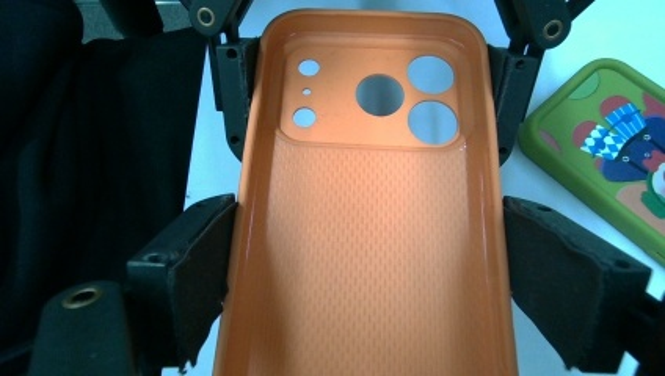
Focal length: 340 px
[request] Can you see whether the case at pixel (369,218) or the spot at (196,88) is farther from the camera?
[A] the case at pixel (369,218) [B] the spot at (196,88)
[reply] B
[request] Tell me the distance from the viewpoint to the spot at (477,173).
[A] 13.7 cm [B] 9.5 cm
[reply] B
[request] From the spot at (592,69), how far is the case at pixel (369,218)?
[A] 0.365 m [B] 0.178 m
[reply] B
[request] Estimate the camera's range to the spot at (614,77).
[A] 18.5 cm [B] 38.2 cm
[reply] A
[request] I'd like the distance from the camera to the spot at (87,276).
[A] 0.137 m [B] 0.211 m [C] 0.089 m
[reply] B
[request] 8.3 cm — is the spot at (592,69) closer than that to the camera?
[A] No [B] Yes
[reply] A
